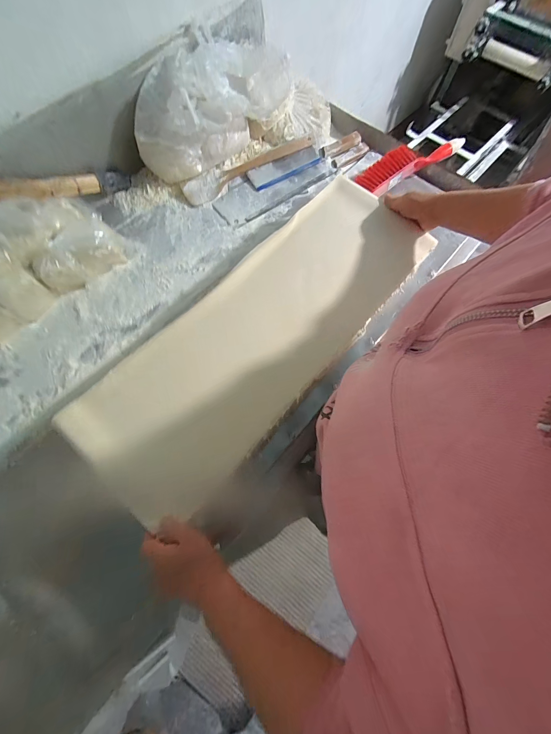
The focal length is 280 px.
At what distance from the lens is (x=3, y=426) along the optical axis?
538 millimetres

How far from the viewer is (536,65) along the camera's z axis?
130.8 cm

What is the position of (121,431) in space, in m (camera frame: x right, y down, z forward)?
(-0.230, 0.097, 0.417)

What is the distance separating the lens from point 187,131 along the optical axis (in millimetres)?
646

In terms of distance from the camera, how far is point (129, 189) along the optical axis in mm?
721

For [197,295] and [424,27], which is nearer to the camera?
[197,295]

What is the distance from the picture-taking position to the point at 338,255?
574 millimetres

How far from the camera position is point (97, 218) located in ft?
2.21

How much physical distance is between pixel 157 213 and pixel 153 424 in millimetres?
573

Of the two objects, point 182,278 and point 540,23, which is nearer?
point 182,278

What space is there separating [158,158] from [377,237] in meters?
0.55

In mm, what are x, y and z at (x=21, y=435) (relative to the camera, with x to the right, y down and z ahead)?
(-483, 131, 530)

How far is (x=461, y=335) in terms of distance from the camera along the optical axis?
174mm

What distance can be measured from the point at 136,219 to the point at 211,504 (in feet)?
2.31

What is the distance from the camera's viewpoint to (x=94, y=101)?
1.900ft

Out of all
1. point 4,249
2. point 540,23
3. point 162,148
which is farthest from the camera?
point 540,23

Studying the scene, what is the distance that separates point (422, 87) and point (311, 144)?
191.9cm

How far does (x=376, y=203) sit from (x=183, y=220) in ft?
1.54

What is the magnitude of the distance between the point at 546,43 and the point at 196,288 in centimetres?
192.9

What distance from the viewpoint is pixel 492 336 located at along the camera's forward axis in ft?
0.51

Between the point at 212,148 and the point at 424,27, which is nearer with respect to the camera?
the point at 212,148

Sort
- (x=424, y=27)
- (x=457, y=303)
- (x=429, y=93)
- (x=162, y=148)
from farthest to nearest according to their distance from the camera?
(x=429, y=93) → (x=424, y=27) → (x=162, y=148) → (x=457, y=303)

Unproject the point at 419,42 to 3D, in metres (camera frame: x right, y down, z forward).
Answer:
(0.811, -1.825, 1.568)
